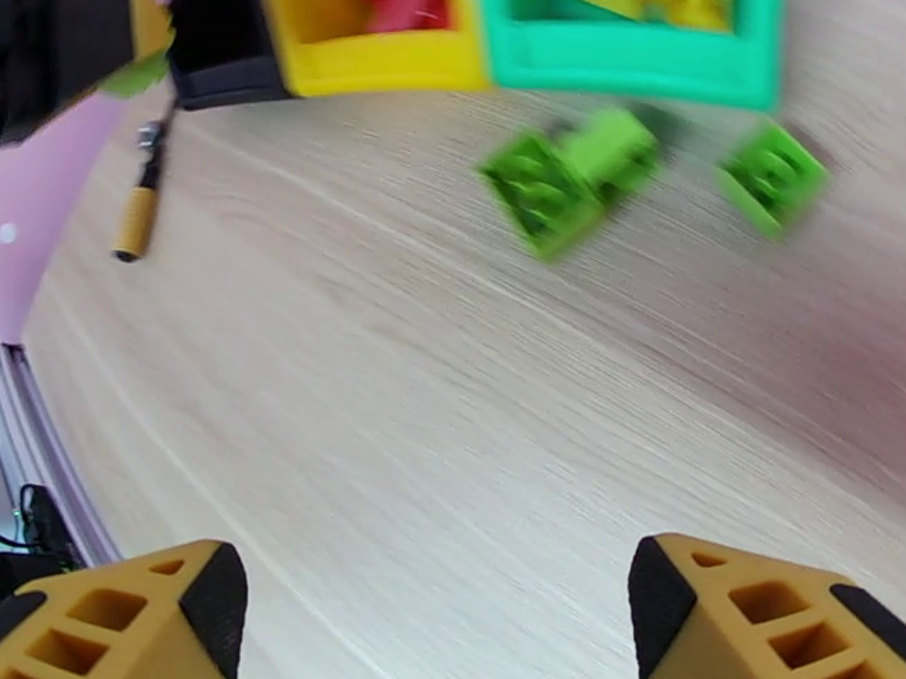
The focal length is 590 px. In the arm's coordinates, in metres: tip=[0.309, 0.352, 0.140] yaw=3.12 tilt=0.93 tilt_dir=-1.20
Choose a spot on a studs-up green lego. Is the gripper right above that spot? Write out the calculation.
Studs-up green lego: pixel (771, 178)
Spot straight below the gripper: (598, 523)
Offset right in the image ~ 0.084 m
Offset up in the image ~ 0.117 m
Image right, in the arm's axes = (cos(yaw), sin(yaw)) = (cos(3.12), sin(3.12)) = (-1.000, 0.022)
Image up, in the arm's axes = (-sin(yaw), cos(yaw)) = (-0.022, -1.000)
Move = offset right * image right + offset up * image up = 0.084 * (-1.000, 0.022) + 0.117 * (-0.022, -1.000) = (-0.087, -0.115) m
Goal = tip + move = (0.309, 0.352) + (-0.087, -0.115) = (0.222, 0.237) m
Length of the move = sqrt((-0.087)**2 + (-0.115)**2) = 0.144 m
Lined up (within 0.02 m)? 0.144 >= 0.02, so no
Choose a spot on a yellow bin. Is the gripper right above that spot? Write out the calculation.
Yellow bin: pixel (315, 9)
Spot straight below the gripper: (598, 523)
Offset right in the image ~ -0.110 m
Offset up in the image ~ 0.258 m
Image right, in the arm's axes = (cos(yaw), sin(yaw)) = (cos(3.12), sin(3.12)) = (-1.000, 0.022)
Image up, in the arm's axes = (-sin(yaw), cos(yaw)) = (-0.022, -1.000)
Move = offset right * image right + offset up * image up = -0.110 * (-1.000, 0.022) + 0.258 * (-0.022, -1.000) = (0.104, -0.260) m
Goal = tip + move = (0.309, 0.352) + (0.104, -0.260) = (0.413, 0.092) m
Length of the move = sqrt(0.104**2 + (-0.260)**2) = 0.280 m
Lined up (within 0.02 m)? 0.280 >= 0.02, so no
